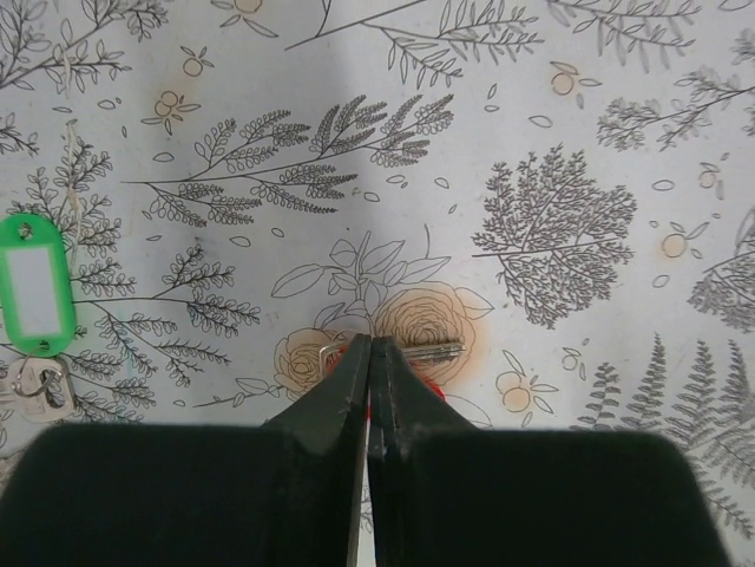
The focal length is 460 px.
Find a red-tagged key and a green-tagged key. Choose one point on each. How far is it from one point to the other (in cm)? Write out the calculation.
Red-tagged key: pixel (434, 350), depth ≈ 16.9 cm
Green-tagged key: pixel (38, 284), depth ≈ 15.4 cm
Gap across the image ≈ 13.8 cm
Depth gap = 16.9 - 15.4 = 1.5 cm
Distance = sqrt(gap across the image^2 + depth gap^2) = sqrt(13.8^2 + 1.5^2) = 13.9 cm
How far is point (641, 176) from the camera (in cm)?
16.2
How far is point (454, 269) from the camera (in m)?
0.164
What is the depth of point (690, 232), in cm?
16.7
